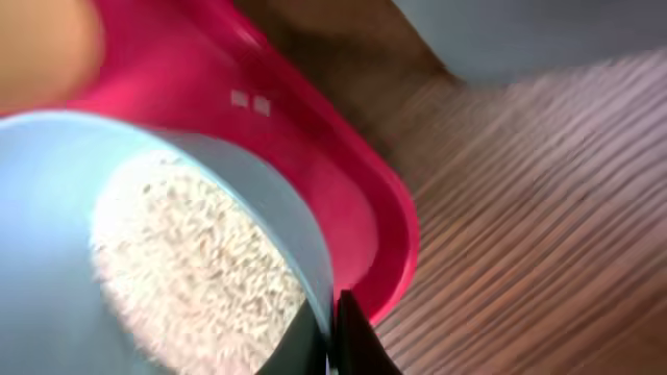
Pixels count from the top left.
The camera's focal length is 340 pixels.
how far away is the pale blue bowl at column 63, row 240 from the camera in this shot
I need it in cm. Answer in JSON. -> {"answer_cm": 10.8}
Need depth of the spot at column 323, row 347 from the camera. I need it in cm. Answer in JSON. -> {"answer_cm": 7.2}
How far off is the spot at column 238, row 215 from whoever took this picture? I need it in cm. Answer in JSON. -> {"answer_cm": 10.9}
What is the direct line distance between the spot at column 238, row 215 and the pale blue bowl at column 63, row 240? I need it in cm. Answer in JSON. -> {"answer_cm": 5.7}
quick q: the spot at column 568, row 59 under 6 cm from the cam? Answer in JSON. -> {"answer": false}
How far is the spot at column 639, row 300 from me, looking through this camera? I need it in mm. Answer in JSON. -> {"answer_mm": 184}
